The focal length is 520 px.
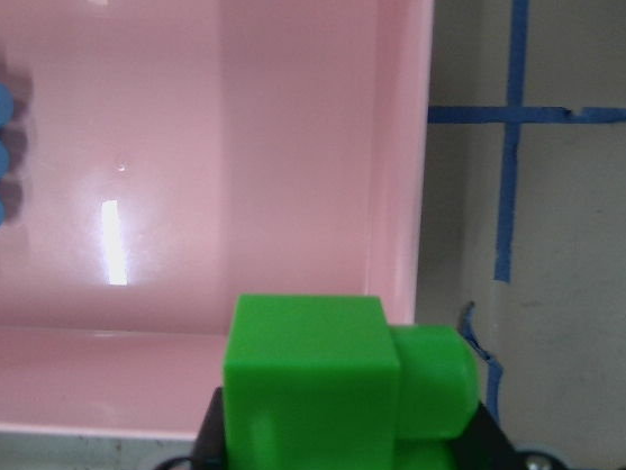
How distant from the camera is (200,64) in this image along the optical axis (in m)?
0.309

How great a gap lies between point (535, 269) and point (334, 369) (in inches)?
10.27

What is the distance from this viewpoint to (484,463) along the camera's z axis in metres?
0.121

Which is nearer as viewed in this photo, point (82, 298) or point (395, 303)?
point (395, 303)

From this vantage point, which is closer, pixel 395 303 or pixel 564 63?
pixel 395 303

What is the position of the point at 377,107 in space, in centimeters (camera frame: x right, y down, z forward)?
(3.8, -7.5, 30.8)

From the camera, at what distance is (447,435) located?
12.7 cm

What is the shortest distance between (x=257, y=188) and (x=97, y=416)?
0.501 ft

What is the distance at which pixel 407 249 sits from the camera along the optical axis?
0.782 feet

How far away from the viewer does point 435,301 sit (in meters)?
0.338

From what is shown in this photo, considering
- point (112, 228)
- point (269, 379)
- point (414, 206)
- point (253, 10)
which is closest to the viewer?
point (269, 379)

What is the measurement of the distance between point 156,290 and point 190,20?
0.166 meters

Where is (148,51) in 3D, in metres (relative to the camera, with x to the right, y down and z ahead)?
(-0.098, -0.110, 0.307)

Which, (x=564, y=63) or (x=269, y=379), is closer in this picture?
(x=269, y=379)

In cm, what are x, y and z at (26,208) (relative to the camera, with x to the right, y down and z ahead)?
(-17.9, -1.6, 32.3)

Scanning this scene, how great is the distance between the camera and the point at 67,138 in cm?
31.6

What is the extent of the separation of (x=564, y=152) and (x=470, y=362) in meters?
0.243

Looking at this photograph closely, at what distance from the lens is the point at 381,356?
4.57 inches

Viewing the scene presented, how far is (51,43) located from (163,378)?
20.8 cm

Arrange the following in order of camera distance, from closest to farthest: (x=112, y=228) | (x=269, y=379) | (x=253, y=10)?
1. (x=269, y=379)
2. (x=253, y=10)
3. (x=112, y=228)

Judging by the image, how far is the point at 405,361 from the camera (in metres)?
0.123

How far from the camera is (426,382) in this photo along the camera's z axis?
12.2 cm

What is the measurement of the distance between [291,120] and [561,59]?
0.546 feet
